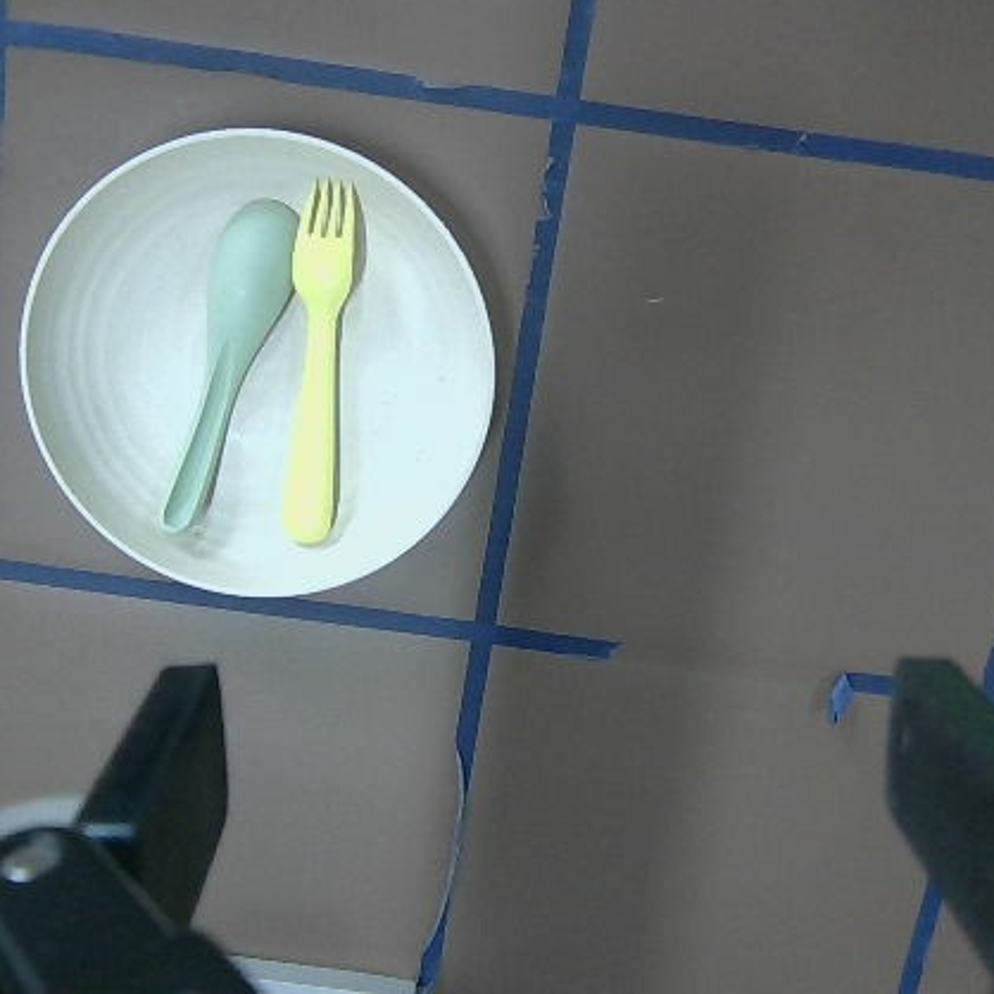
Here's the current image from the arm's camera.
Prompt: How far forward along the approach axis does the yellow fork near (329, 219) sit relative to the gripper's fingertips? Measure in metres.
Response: 0.318

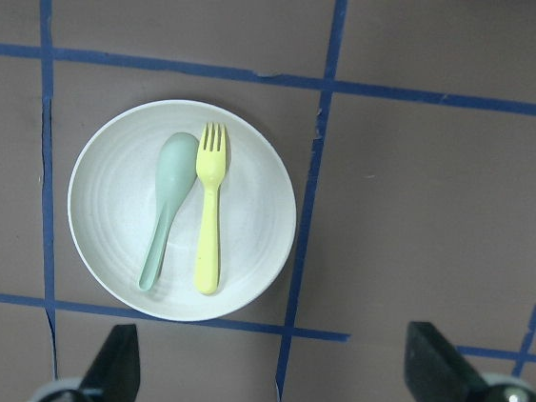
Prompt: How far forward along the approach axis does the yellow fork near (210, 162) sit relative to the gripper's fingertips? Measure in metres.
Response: 0.234

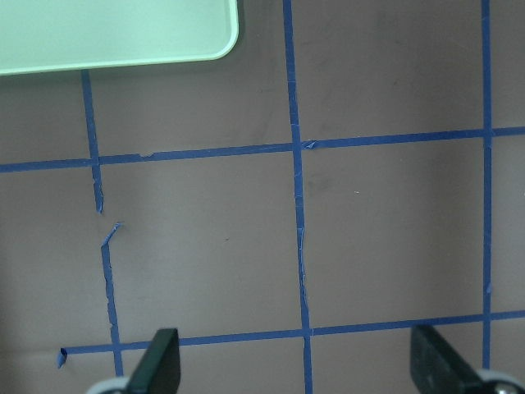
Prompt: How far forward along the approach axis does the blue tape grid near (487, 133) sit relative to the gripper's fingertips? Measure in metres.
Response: 0.321

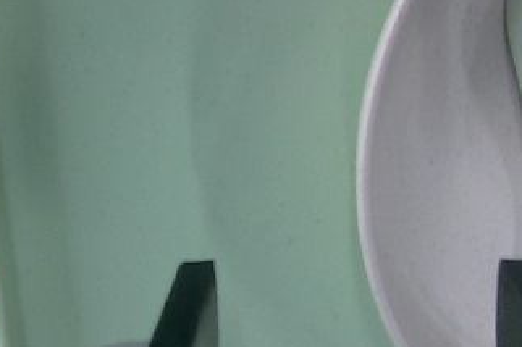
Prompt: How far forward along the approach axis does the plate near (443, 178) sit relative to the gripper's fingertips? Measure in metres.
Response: 0.068

